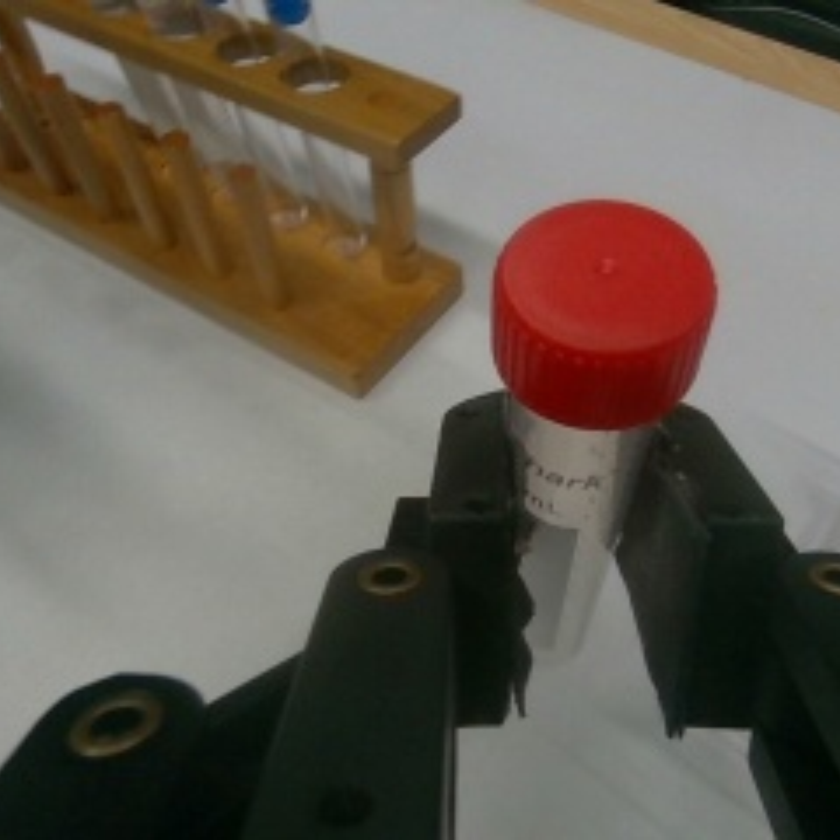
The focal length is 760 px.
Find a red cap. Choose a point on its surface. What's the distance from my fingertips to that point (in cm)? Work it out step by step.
Where the fingertips would meet: pixel (556, 463), depth ≈ 11.2 cm
Red cap: pixel (603, 285), depth ≈ 6.4 cm
Ahead = object depth - fingertip depth = 6.4 - 11.2 = -4.8 cm
Right of the fingertips ≈ 0.0 cm
Down from the fingertips ≈ -1.8 cm
Distance = √(ahead² + right² + down²) = √((-4.8)² + 0.0² + (-1.8)²) = 5.1 cm
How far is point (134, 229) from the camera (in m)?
0.303
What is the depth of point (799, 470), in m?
0.259
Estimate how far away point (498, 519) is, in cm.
7.5
